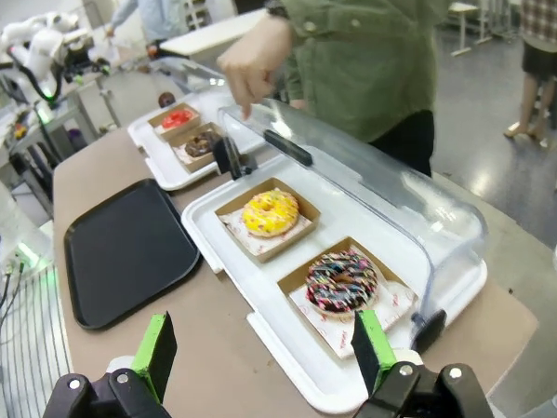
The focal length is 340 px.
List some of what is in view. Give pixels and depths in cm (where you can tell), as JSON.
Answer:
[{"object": "yellow donut", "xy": [271, 212], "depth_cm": 54.7}, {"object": "raised clear lid", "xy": [378, 182]}]

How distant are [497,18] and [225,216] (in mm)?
4735

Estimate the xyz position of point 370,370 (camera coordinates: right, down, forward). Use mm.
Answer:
(31, 55, 103)

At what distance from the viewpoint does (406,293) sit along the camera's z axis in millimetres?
407

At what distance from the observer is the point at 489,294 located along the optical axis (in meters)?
0.400

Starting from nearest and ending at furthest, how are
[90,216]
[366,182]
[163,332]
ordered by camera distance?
[163,332] → [366,182] → [90,216]

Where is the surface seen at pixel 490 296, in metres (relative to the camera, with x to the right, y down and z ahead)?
(0.298, 0.123, 0.397)

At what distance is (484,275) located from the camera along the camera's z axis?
396 mm

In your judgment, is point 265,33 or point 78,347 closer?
point 265,33

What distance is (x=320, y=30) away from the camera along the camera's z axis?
381 millimetres

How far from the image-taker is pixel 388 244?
1.651 ft

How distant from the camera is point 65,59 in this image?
2.645 ft

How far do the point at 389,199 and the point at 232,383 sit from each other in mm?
298

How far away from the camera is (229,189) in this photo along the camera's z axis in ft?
2.122

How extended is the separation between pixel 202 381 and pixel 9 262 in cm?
80.5

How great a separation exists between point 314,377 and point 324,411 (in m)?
0.050

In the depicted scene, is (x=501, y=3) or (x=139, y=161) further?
(x=501, y=3)

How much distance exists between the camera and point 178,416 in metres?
0.365
